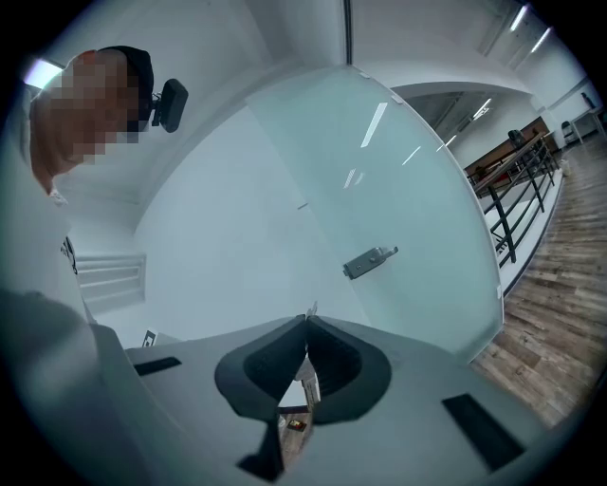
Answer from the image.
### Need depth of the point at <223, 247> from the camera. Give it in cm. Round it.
~80cm

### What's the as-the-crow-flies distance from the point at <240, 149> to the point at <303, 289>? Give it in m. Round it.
~1.00m

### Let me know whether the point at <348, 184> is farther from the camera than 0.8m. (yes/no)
no

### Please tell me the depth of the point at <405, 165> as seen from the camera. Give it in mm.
~571mm

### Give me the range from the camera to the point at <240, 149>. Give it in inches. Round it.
~33in

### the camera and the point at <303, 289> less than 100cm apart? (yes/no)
yes

